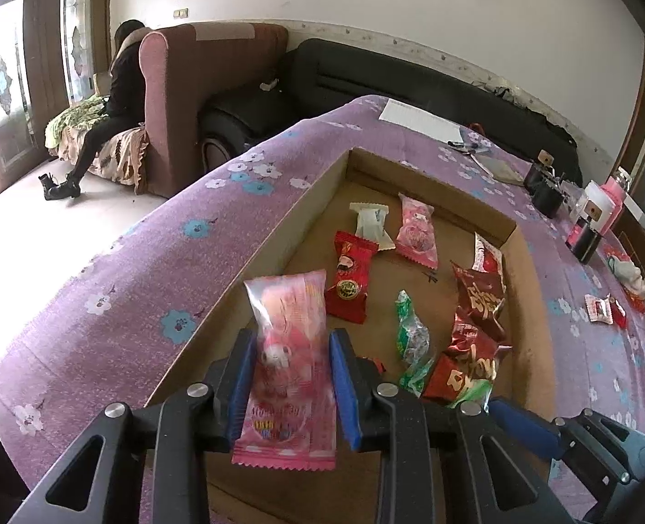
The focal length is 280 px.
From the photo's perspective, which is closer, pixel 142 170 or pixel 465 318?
pixel 465 318

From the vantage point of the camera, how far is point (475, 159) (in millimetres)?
459

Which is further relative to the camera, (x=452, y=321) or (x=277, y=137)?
(x=277, y=137)

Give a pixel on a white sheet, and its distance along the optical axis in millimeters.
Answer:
(420, 119), 544 millimeters

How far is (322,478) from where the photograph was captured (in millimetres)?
106

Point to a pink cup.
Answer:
(614, 196)

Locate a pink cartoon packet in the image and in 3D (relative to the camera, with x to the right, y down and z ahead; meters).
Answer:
(290, 329), at (-0.013, 0.027, 0.110)

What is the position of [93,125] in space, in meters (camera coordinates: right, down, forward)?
(-1.318, -0.826, 1.100)

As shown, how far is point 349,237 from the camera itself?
20.6 centimetres

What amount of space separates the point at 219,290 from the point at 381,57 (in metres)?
1.601

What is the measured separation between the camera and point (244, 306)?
0.146 meters

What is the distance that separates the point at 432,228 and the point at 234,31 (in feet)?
4.614

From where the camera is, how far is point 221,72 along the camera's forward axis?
1.050 metres

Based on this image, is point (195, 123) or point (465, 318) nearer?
point (465, 318)

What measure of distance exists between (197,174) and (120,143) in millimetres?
490

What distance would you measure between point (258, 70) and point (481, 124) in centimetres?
123.0

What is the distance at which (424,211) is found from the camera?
9.78 inches

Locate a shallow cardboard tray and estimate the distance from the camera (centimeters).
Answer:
(269, 243), 16.0 centimeters

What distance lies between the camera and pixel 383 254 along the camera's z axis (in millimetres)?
218

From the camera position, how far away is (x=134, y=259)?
0.536ft

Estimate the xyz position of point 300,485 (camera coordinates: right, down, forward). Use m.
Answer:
(-0.007, 0.105, 0.102)
